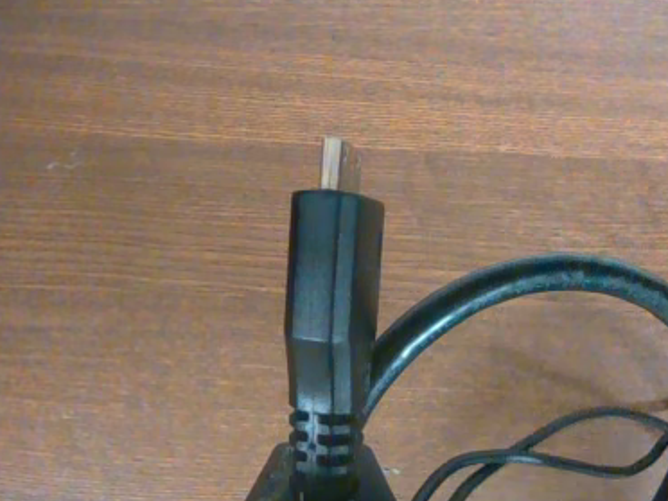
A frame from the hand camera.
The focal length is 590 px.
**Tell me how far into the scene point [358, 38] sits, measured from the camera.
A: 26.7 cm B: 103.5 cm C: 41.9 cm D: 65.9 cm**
C: 41.9 cm

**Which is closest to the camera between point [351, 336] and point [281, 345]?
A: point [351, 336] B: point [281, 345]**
A: point [351, 336]

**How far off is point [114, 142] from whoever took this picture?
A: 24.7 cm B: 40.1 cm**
B: 40.1 cm

